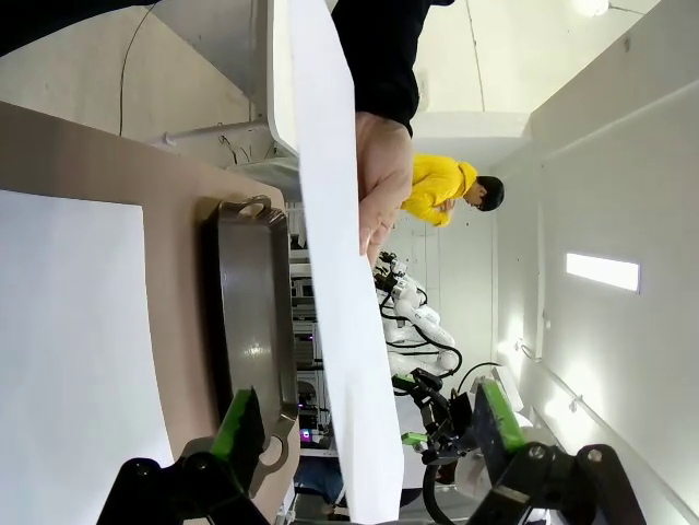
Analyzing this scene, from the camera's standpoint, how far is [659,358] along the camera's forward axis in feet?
6.061

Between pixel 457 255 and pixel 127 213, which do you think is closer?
pixel 127 213

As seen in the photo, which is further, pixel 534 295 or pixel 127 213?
pixel 534 295

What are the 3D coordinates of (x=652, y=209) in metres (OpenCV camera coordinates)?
(1.890, -0.343, 1.931)

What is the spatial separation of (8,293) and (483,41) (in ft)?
17.473

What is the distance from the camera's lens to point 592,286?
2.738m

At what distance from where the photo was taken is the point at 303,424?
2.232 m

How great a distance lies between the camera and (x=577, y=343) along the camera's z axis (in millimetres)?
2965

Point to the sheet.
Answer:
[338, 275]

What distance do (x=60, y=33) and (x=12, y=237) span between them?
54.49 inches

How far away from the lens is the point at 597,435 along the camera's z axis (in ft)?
8.107

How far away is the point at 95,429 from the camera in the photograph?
23.0 centimetres

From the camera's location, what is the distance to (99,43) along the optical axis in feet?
3.862

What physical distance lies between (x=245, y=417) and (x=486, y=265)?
536.8 centimetres

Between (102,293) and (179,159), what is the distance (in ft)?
0.589

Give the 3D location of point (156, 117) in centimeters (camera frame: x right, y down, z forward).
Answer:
(-93.0, -70.8, 166.1)

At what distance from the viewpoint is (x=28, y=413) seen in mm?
169

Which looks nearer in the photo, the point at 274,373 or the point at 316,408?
the point at 274,373
